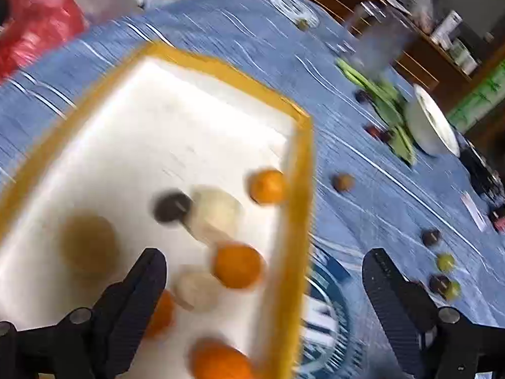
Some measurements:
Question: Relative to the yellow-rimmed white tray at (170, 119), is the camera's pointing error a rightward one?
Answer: yes

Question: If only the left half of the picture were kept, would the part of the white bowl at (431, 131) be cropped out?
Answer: yes

